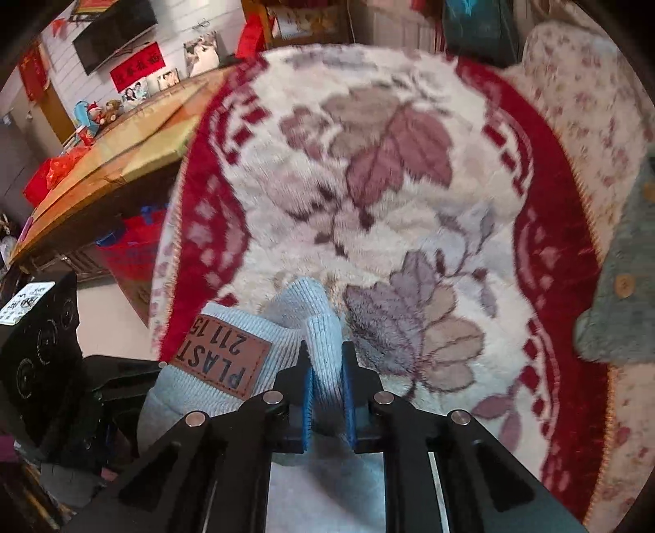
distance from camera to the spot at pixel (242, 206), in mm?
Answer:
About 234 millimeters.
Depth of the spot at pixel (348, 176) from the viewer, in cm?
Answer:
About 21.9 centimeters.
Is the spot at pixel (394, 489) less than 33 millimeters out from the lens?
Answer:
No.
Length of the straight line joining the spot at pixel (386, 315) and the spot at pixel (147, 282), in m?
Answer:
About 0.479 meters.
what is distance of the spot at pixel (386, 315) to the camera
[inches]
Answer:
About 7.9 inches.
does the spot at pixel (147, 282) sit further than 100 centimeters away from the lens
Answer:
No.
